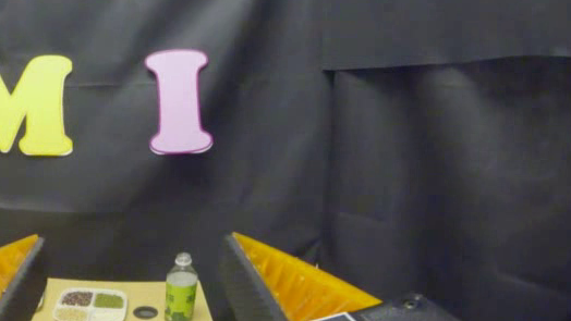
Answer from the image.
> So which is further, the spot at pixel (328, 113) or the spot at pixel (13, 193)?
spot at pixel (328, 113)
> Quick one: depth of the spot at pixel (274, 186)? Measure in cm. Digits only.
102.9
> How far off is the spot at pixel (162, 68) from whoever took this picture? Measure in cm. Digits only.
86.0
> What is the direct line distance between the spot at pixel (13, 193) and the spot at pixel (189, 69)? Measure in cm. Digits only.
64.0
